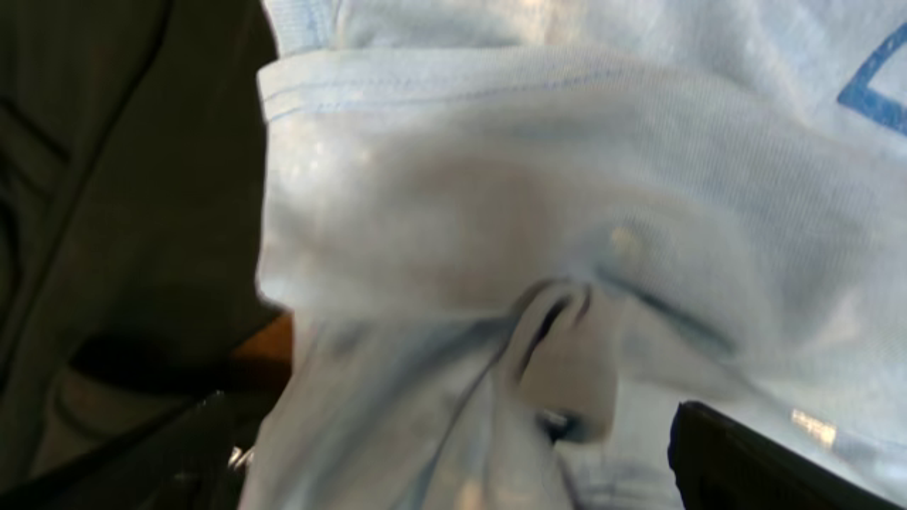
The camera depth at the garment at (644, 149) is 12.6 cm.
Lining my fingers up with the garment at (644, 149) takes a sideways move of 5.3 cm to the right.
